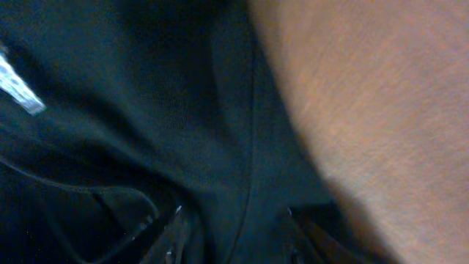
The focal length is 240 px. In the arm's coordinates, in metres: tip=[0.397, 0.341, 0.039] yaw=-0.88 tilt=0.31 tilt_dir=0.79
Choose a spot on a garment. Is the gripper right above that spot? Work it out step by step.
Garment: pixel (145, 72)
Going straight down, the gripper lands at: (235, 182)
Error right in the picture: about -0.048 m
Error up in the picture: about 0.062 m
Picture right, in the arm's axes = (cos(yaw), sin(yaw)) = (cos(-0.88), sin(-0.88)) = (0.637, -0.771)
Picture up, in the arm's axes = (-sin(yaw), cos(yaw)) = (0.771, 0.637)
Move = error right * picture right + error up * picture up = -0.048 * (0.637, -0.771) + 0.062 * (0.771, 0.637) = (0.017, 0.077) m
Goal = tip + move = (0.397, 0.341) + (0.017, 0.077) = (0.414, 0.418) m
Distance to move = sqrt(0.017^2 + 0.077^2) = 0.079 m
Lined up (within 0.02 m)? 0.079 >= 0.02, so no
